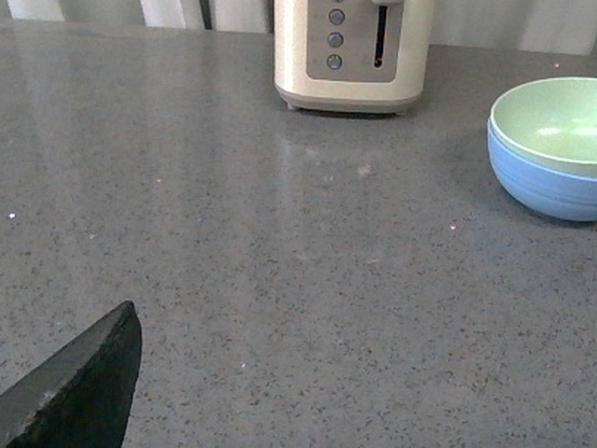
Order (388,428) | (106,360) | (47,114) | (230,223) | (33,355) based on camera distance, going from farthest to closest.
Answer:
(47,114) > (230,223) > (33,355) > (388,428) > (106,360)

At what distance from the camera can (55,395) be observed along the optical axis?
0.251 feet

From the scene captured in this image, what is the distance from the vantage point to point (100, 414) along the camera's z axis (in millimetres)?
87

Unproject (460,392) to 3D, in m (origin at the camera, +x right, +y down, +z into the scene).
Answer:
(0.086, 0.089, 0.311)

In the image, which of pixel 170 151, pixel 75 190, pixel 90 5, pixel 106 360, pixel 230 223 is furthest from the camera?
pixel 90 5

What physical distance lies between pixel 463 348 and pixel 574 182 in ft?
0.489

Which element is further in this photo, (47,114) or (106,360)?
(47,114)

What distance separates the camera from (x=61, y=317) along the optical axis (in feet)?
1.170

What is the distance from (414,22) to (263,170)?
0.626 ft

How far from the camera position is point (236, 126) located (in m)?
0.570

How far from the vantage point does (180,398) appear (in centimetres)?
31.0

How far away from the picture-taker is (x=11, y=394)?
0.255 feet

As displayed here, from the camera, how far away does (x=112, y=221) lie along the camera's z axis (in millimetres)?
438

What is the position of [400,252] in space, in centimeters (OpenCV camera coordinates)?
(7.1, 2.0, 40.8)

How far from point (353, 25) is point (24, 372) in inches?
14.87

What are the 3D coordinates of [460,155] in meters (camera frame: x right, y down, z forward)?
(0.146, -0.062, 0.522)

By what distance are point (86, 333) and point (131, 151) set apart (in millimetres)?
461

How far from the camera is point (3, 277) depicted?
0.387m

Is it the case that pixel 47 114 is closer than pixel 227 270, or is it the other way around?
pixel 227 270

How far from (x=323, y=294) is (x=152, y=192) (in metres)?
0.177

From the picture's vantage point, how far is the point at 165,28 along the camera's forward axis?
828 millimetres

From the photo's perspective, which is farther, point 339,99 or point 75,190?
point 339,99

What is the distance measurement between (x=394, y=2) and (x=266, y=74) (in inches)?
8.94
